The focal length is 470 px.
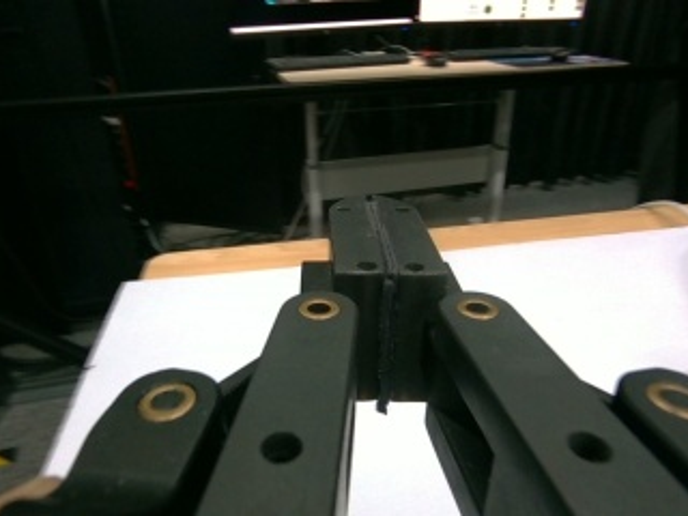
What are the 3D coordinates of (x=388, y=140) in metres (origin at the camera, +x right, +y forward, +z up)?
(0.211, 2.256, 0.565)

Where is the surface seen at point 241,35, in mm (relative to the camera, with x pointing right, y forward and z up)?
(-342, 1545, 742)

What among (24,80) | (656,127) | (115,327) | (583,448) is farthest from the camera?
(656,127)

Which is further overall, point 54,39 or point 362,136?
point 362,136

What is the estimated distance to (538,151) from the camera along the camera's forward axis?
254.6 cm

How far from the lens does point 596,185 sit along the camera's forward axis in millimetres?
2639

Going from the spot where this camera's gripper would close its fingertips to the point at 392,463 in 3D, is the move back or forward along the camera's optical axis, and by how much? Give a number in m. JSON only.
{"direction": "forward", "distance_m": 0.153}

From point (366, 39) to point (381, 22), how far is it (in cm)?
19.4

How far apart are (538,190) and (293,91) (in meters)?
1.91

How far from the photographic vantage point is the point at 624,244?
50.7 cm

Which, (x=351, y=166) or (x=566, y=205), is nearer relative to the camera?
(x=351, y=166)

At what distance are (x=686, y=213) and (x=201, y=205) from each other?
185.4cm

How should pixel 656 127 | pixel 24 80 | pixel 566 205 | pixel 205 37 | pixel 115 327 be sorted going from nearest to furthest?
pixel 115 327 < pixel 24 80 < pixel 656 127 < pixel 205 37 < pixel 566 205

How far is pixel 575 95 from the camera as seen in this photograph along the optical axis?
2.42 m

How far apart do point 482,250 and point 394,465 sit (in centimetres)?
29.5

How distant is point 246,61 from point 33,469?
1.49m

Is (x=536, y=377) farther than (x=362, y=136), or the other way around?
(x=362, y=136)

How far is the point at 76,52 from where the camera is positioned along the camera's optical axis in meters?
1.23

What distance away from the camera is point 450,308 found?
79mm

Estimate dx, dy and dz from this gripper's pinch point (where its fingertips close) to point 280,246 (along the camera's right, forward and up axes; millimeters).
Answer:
(-85, 455, 16)

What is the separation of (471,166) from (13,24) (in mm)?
1611

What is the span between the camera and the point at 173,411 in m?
0.06

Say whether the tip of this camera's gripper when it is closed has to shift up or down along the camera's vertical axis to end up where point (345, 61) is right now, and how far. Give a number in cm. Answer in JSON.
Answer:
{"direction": "up", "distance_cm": 62.9}

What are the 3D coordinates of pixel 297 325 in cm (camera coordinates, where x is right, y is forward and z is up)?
(-0.7, 7.4, -1.1)

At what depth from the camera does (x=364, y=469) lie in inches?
10.27

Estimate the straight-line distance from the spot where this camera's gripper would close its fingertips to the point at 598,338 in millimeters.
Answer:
321

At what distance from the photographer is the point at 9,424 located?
3.926ft
